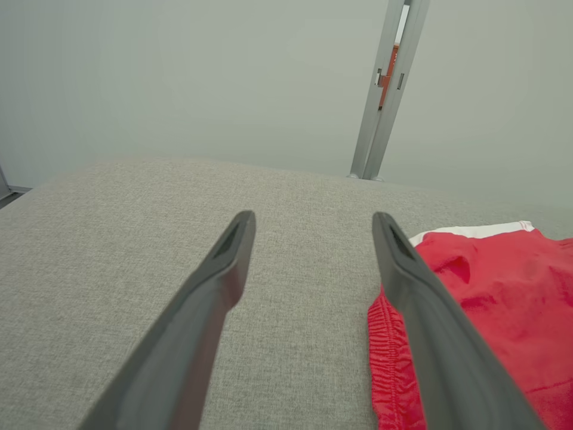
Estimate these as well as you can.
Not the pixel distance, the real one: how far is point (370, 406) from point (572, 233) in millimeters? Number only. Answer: 403
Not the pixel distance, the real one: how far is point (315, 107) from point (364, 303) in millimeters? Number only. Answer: 545
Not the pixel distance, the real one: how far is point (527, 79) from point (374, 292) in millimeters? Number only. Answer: 695
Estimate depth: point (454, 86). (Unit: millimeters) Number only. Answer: 623
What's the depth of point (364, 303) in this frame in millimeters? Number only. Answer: 237
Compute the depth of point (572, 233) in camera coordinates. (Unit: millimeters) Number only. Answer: 368
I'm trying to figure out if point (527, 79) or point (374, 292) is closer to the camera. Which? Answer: point (374, 292)
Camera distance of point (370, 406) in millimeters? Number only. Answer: 178
